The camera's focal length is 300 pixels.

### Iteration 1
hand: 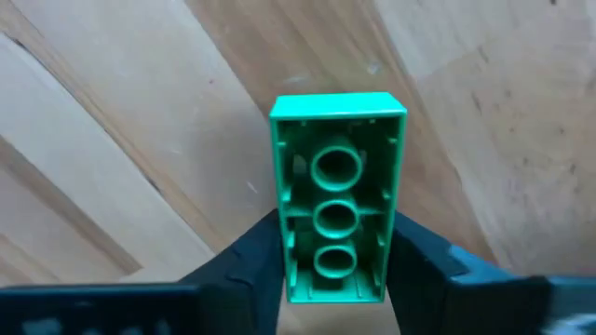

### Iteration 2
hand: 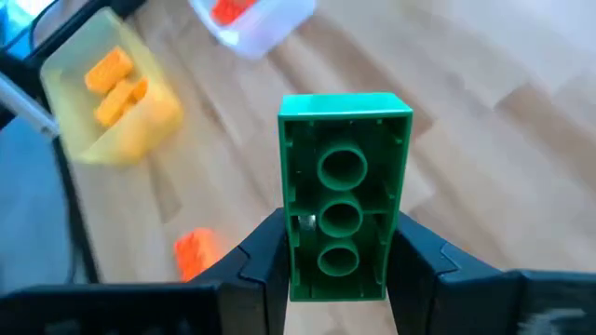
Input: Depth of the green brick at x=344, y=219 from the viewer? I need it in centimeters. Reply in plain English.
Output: Looking through the camera, the green brick at x=344, y=219 is about 8.8cm away.
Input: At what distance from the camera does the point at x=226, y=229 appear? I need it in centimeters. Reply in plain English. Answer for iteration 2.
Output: The depth at the point at x=226, y=229 is 32.0cm.
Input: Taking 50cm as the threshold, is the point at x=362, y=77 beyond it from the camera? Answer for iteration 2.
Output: no
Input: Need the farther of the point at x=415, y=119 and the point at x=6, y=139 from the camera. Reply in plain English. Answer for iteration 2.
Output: Measured from the camera, the farther of the point at x=415, y=119 and the point at x=6, y=139 is the point at x=6, y=139.
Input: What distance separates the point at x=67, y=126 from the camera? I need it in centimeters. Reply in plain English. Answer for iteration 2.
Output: The depth at the point at x=67, y=126 is 36.0cm.
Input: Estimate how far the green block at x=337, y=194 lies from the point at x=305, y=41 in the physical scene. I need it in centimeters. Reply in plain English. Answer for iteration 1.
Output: As the crow flies, the point at x=305, y=41 to the green block at x=337, y=194 is 4.2cm.
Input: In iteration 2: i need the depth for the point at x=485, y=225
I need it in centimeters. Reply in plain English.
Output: The estimated depth of the point at x=485, y=225 from the camera is 24.5cm.
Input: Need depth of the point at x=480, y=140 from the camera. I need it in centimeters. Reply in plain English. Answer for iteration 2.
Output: The camera is separated from the point at x=480, y=140 by 26.4cm.
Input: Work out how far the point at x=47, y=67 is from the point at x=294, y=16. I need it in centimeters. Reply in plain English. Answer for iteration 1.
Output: Measured in 3D, the distance from the point at x=47, y=67 to the point at x=294, y=16 is 7.6cm.
